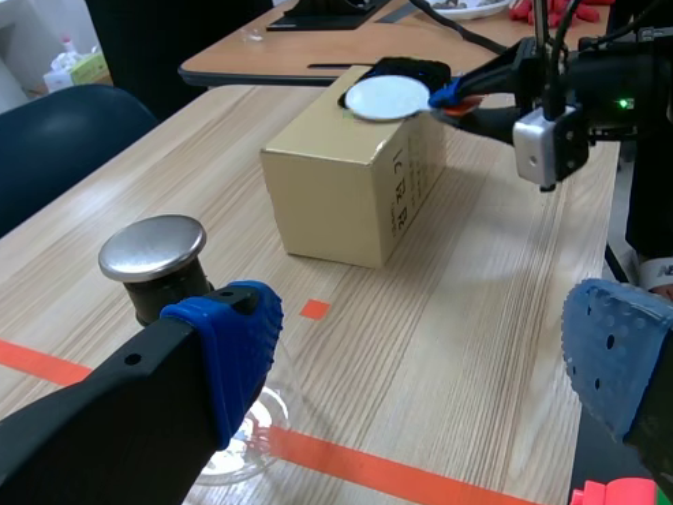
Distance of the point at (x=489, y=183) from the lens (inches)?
That's 20.8 inches.
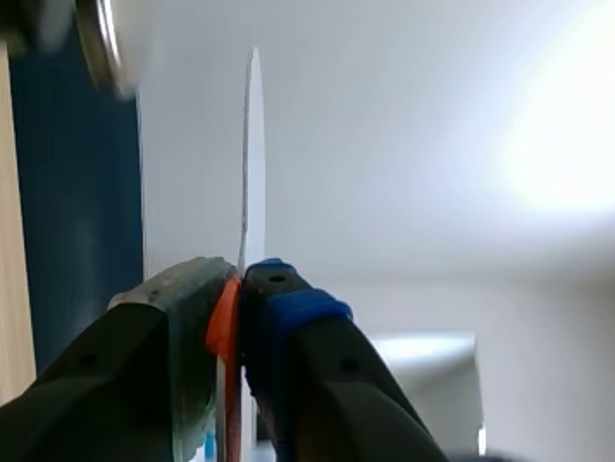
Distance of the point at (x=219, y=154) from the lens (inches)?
That's 71.7 inches.
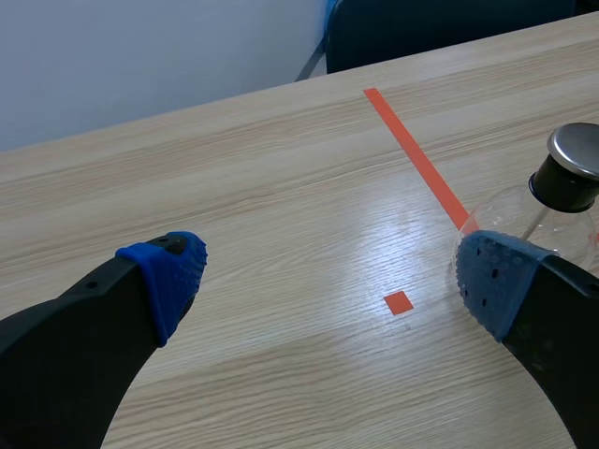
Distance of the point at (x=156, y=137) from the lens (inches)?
That's 20.1 inches.
